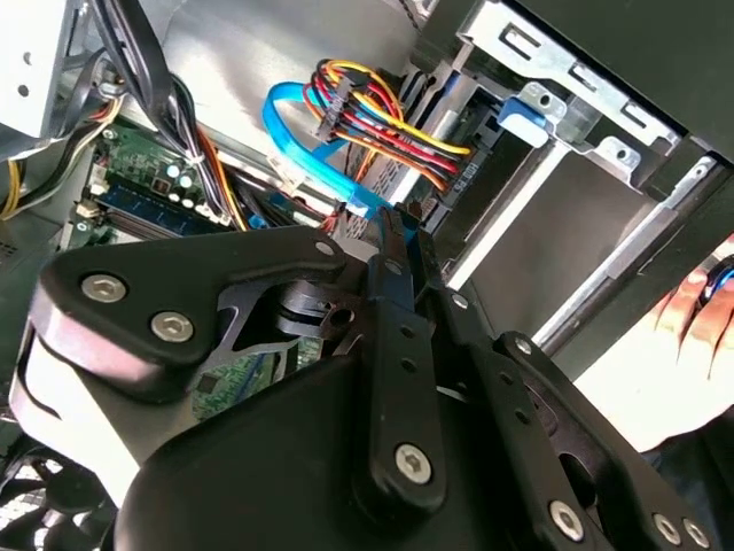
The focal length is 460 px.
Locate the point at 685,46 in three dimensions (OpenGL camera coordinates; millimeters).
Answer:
(89, 63, -125)

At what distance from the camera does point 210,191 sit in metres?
0.251

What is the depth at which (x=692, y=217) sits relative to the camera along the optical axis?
154 mm

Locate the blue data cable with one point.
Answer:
[289,139]

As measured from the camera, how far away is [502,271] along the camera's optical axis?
26.9 cm

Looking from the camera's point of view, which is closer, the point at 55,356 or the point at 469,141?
the point at 55,356

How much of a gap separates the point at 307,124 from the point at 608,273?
0.683 ft

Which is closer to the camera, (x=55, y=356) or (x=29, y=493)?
(x=55, y=356)

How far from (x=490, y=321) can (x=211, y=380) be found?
25.2cm

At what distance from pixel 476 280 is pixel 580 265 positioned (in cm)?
9.2

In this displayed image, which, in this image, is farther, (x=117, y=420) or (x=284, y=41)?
(x=284, y=41)

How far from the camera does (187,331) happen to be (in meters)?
0.073

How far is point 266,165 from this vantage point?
310mm

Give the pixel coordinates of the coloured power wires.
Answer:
[379,115]

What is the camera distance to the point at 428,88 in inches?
7.97

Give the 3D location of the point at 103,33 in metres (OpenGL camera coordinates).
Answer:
(-0.100, 0.091, -0.172)

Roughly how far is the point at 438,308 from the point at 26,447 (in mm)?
340

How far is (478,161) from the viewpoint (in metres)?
0.154

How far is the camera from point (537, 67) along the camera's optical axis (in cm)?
13.1
